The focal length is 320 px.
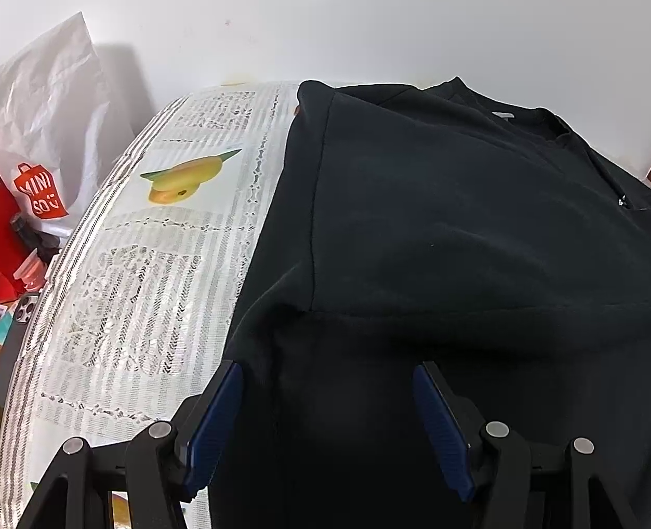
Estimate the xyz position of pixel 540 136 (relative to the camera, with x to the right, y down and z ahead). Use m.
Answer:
(0.280, -0.172, 0.328)

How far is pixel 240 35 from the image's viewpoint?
1.028ft

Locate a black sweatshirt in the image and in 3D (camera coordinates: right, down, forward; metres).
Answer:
(463, 214), at (0.085, -0.032, 0.185)

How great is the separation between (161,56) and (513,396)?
1.632ft

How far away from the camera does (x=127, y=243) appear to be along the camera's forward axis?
6.85 inches

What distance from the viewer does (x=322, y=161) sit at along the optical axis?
0.208 meters

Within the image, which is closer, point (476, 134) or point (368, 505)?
point (368, 505)

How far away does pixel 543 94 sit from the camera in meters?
0.344

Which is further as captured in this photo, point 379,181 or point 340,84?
point 340,84

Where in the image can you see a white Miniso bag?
[41,130]

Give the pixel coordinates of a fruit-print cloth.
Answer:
[167,255]

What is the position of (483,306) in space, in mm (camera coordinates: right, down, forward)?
(76, 19, 140)

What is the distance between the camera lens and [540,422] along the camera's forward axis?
112 mm

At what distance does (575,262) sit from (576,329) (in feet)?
0.217

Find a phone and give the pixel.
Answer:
(16, 322)

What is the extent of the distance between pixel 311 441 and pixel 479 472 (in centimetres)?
6.7

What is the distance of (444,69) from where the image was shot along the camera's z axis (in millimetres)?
344

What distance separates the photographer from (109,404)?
0.112 metres

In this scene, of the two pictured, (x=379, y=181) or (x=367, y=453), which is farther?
(x=379, y=181)

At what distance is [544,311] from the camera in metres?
0.141

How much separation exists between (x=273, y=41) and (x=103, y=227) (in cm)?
30.0
